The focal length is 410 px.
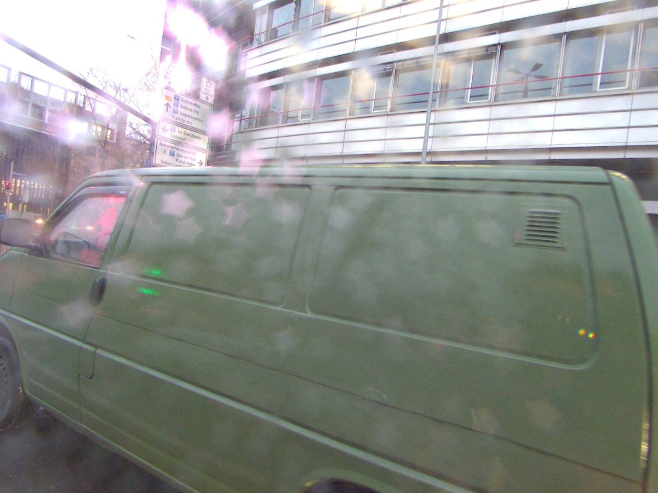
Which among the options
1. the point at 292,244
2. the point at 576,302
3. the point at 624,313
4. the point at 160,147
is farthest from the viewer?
the point at 160,147

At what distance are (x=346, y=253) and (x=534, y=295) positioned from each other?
710 mm

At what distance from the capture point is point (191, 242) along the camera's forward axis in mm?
2028

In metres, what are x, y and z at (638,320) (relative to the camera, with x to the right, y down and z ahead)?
(0.87, 0.20, 1.14)

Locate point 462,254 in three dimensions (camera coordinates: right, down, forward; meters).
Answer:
(0.41, 0.02, 1.26)

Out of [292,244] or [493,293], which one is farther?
[292,244]

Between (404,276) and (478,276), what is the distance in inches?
9.4

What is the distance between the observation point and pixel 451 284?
1.38 m

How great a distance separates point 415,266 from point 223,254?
93 cm

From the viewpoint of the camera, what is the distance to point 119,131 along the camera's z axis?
15007 mm

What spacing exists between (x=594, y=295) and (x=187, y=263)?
1677 mm

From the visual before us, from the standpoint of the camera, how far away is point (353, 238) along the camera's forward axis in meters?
1.63

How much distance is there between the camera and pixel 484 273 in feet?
3.99

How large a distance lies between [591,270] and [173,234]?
1.82m

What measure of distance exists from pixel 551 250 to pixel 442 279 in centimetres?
36

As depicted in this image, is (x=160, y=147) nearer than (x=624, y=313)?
No

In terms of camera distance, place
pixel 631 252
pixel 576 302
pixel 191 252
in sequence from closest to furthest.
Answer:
pixel 631 252
pixel 576 302
pixel 191 252

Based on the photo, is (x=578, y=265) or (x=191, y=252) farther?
(x=191, y=252)

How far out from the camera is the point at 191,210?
2082mm

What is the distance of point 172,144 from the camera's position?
1578 centimetres

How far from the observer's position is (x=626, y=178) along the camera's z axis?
1.31 m

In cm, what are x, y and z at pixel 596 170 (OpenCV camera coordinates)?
(87, -24, 133)

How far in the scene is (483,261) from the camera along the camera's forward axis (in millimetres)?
1358
